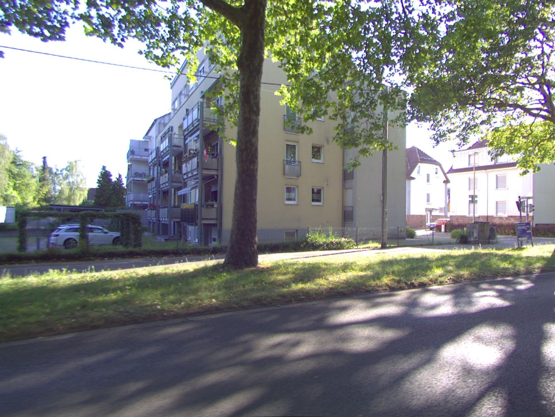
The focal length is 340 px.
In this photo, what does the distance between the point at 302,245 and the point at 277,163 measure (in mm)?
6834

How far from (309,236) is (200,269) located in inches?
373

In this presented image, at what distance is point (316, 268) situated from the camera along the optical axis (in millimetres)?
8191

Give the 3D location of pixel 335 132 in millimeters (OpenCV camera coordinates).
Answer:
(1700, -2130, 9935)

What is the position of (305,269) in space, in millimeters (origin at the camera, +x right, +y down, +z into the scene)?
(638, 1350, 7823)

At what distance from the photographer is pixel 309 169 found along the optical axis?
22440 millimetres

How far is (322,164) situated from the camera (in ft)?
75.2

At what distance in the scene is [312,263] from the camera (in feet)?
29.5

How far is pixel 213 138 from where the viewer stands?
73.4ft

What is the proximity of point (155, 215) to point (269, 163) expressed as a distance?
52.7ft

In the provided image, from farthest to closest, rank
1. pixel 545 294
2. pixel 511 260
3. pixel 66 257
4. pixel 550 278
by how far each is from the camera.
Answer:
pixel 66 257, pixel 511 260, pixel 550 278, pixel 545 294

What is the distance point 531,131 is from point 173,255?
73.5 ft

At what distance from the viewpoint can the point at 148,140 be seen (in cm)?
4611

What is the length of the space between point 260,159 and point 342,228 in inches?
295

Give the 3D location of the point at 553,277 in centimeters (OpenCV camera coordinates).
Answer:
(698, 167, 836)

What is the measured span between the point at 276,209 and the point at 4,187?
222ft

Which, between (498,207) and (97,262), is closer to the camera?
(97,262)

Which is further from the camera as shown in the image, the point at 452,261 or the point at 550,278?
the point at 452,261

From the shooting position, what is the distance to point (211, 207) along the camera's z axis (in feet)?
64.4

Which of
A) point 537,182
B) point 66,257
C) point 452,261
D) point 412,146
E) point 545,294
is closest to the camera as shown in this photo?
point 545,294

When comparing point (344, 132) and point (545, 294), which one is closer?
point (545, 294)

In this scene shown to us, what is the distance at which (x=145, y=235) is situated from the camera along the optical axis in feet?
97.6

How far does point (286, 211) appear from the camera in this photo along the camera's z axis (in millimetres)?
21658
